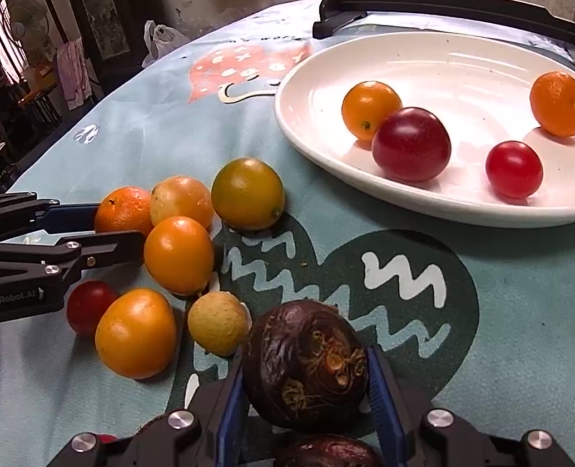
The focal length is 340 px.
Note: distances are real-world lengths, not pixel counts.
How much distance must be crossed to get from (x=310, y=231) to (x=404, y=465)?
126 mm

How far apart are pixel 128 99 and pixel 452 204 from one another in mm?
410

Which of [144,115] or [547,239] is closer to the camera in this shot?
[547,239]

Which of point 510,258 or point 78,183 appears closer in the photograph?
point 510,258

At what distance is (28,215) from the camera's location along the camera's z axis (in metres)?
0.173

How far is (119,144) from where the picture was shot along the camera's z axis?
1.018 feet

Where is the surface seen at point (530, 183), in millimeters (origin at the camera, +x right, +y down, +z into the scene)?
(114, -27, 132)

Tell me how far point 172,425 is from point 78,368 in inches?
4.78

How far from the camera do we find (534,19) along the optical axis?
0.910ft

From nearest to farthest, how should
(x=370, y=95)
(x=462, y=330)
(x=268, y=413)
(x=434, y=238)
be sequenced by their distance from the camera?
(x=268, y=413)
(x=462, y=330)
(x=434, y=238)
(x=370, y=95)

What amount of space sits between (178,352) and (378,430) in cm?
9.9

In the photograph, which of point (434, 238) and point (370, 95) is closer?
point (434, 238)

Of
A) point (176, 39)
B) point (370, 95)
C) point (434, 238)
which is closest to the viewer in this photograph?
point (434, 238)

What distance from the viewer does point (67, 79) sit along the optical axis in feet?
5.004

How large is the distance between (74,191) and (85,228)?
0.370 feet

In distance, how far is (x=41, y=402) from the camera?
0.462 feet

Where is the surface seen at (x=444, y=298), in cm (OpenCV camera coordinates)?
(6.6, 2.7, 13.1)

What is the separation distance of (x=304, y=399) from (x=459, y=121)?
0.672ft

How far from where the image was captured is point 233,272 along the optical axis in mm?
167

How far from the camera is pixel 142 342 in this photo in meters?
0.126

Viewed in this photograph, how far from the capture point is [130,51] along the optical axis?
4.348 ft

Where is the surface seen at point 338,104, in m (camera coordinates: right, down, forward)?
(0.037, -0.099, 0.247)

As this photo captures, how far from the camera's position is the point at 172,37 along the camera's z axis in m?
1.023
